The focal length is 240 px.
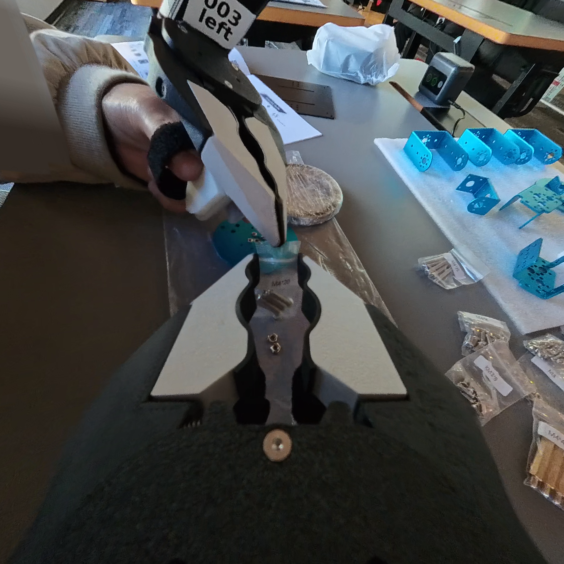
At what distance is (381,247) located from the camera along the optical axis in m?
0.245

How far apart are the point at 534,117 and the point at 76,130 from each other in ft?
13.880

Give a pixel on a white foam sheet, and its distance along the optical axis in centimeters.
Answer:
(452, 195), 30.2 centimeters

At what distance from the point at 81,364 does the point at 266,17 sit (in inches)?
43.03

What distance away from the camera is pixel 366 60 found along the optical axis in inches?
17.80

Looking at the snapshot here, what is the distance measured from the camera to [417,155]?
1.067 feet

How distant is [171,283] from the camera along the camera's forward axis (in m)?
0.196

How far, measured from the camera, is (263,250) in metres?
0.138

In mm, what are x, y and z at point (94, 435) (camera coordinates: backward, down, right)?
(-55, 35, -43)

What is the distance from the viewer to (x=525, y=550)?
1.57 inches

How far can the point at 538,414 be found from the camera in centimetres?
16.7

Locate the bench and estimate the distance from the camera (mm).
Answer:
[381,159], 340 mm

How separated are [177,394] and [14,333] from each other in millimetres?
184

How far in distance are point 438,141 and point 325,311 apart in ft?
1.318

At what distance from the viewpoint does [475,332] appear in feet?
0.651

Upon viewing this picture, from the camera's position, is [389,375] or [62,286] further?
[62,286]

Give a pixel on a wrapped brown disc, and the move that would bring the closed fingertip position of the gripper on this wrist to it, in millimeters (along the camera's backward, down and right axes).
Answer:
(311,195), offset (-109, -80, 33)

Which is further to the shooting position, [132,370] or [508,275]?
[508,275]

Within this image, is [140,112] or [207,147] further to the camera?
[140,112]

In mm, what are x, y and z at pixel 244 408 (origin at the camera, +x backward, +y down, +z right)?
(-153, 82, -24)
